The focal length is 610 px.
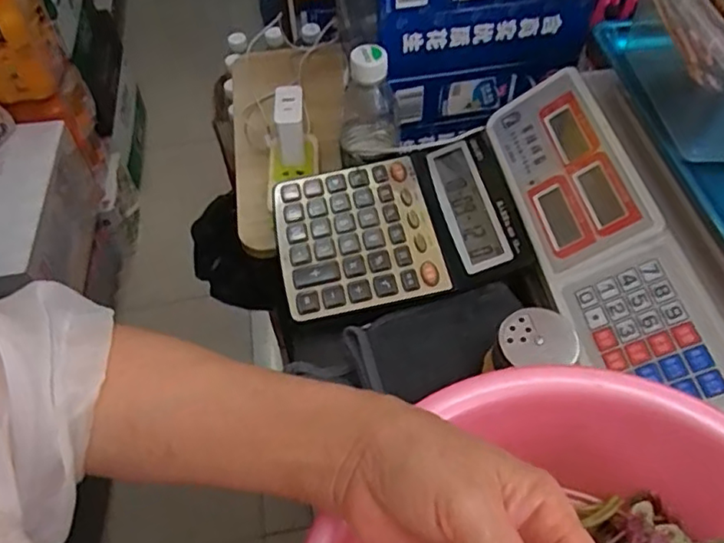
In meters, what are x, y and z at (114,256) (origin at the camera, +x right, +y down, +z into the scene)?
(-0.680, -0.041, 1.684)

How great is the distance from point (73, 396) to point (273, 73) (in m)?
0.592

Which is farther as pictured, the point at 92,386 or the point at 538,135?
the point at 538,135

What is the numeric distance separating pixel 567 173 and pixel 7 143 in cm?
114.0

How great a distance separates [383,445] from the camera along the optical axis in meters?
0.250

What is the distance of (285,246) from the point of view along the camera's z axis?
0.534 meters

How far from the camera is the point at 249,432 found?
0.282m

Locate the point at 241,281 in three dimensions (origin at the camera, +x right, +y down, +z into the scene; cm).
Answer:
(-17.5, 1.4, 88.9)

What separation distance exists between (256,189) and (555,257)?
35.1 cm

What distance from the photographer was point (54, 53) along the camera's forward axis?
4.248ft

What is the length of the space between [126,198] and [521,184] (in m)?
1.403

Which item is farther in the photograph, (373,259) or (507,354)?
(373,259)

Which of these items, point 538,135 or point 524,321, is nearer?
point 524,321

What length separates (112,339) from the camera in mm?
315

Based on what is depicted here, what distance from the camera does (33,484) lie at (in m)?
0.278

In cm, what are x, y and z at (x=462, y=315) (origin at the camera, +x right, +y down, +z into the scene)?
(7.6, 3.4, 46.7)

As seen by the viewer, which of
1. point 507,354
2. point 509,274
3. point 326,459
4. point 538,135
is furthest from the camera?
point 538,135

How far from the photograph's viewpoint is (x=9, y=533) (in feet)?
0.727

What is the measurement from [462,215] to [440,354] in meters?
0.127

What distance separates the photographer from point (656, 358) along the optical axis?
15.69 inches

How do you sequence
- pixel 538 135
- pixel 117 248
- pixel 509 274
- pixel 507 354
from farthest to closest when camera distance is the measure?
pixel 117 248 → pixel 538 135 → pixel 509 274 → pixel 507 354

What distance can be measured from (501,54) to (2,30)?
983 mm

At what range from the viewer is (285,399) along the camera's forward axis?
0.940 feet
